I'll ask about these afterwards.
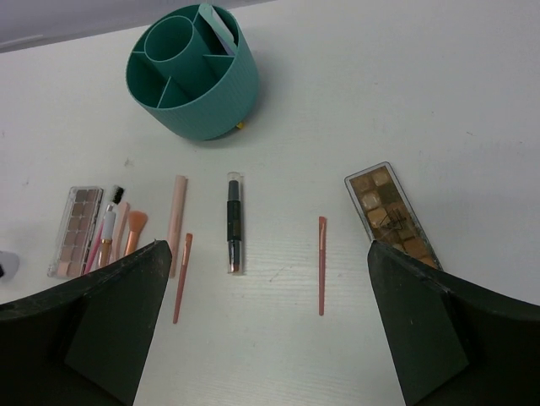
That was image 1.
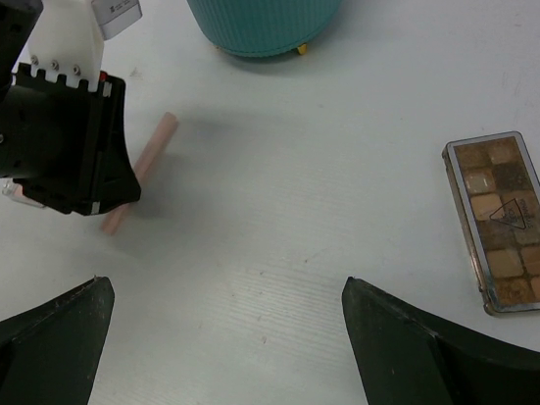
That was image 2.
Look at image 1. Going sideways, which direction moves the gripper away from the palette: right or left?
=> left
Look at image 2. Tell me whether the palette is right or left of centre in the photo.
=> right
